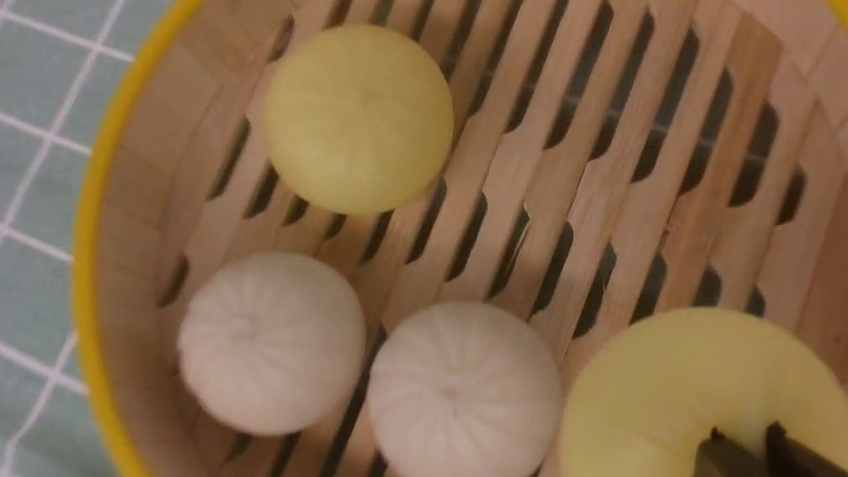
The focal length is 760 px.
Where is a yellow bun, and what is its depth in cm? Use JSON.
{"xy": [357, 99], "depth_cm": 21.0}
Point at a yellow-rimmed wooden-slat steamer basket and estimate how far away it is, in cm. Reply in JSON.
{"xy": [686, 169], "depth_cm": 22.8}
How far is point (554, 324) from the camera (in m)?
0.221
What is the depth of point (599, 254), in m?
0.223
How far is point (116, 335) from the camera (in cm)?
21.2
